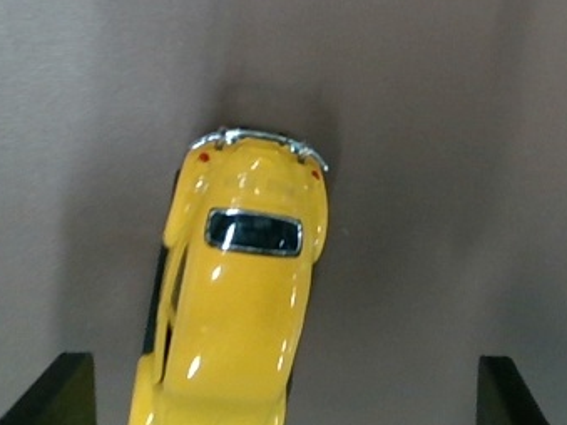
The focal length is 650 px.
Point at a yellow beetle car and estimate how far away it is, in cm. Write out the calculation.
Location: (248, 216)
Opposite edges: (154, 288), (303, 318)
Span in the image = sqrt((303 - 154)^2 + (318 - 288)^2) = 152 px
Real span ≈ 3.8 cm
Distance = focal length * real span / span in the image = 650 * 3.8 / 152 = 16.2 cm
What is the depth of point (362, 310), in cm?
20.1
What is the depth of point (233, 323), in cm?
15.4
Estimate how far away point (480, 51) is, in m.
0.188
